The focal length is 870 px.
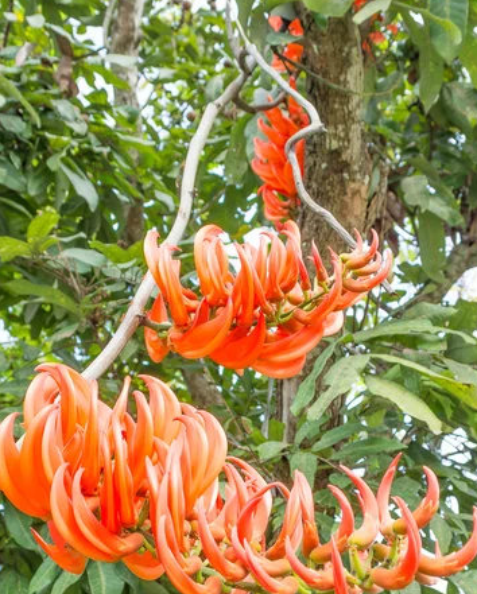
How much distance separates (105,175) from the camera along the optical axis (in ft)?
8.54

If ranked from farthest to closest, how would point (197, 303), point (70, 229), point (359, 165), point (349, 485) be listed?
1. point (70, 229)
2. point (359, 165)
3. point (349, 485)
4. point (197, 303)

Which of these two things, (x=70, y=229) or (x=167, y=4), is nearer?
(x=70, y=229)

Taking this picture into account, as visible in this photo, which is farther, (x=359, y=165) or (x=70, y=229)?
(x=70, y=229)

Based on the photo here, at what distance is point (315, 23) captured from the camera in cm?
204

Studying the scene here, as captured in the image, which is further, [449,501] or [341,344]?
[449,501]

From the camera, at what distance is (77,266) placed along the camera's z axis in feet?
6.73

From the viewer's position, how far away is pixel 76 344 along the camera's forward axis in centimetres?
212

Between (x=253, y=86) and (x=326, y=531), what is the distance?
1.88 metres

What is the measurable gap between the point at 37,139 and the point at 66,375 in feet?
5.88

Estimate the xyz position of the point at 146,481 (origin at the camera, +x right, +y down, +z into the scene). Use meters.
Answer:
(-0.08, 0.16, 0.73)

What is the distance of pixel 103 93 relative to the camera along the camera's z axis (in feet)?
9.12

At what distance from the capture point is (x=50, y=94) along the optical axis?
246 cm

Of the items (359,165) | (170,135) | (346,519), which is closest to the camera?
(346,519)

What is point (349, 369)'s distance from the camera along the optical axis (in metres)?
1.40

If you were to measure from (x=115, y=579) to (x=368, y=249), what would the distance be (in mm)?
1058

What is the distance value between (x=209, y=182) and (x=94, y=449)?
246 cm

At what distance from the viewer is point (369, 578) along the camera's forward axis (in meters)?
0.69

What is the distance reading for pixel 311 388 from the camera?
1513mm

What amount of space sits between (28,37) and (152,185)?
0.88m

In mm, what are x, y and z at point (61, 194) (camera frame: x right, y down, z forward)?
(-471, -272, 2305)

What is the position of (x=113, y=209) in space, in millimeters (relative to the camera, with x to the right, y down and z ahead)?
(-389, -273, 2711)

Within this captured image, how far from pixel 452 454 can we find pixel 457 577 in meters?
0.64
